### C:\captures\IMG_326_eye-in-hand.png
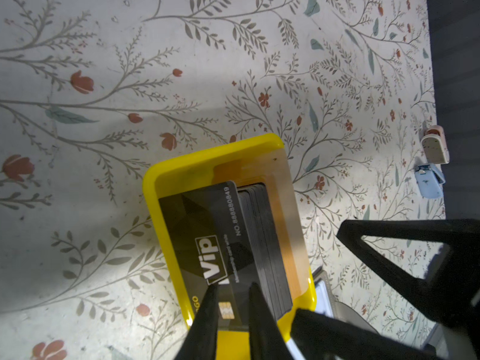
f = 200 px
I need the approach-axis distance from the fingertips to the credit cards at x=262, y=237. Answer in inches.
1.5

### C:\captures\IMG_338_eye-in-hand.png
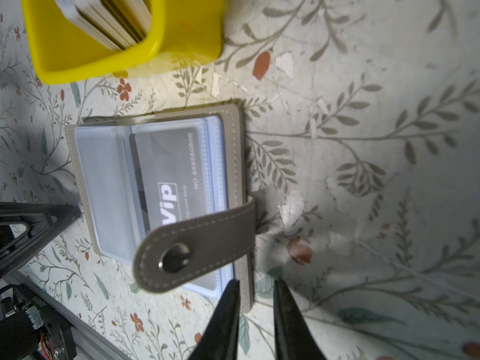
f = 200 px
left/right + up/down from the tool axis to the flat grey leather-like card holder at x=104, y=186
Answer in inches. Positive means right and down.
[-4.3, -0.6]

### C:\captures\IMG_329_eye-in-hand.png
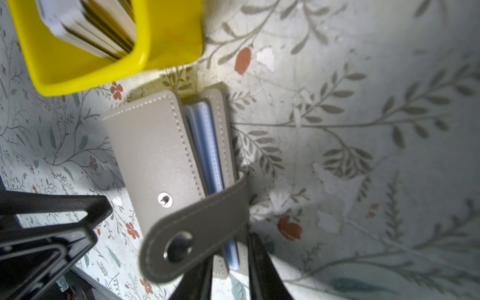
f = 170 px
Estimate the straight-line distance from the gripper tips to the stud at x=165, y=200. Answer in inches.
1.7

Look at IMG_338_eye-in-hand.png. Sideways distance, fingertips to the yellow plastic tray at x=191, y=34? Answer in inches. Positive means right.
-0.9

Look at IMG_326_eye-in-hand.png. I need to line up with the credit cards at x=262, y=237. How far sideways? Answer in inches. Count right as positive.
+0.8

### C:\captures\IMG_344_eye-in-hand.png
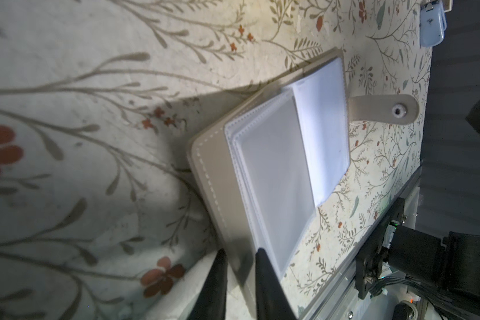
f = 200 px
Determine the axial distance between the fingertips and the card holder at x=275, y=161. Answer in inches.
1.2

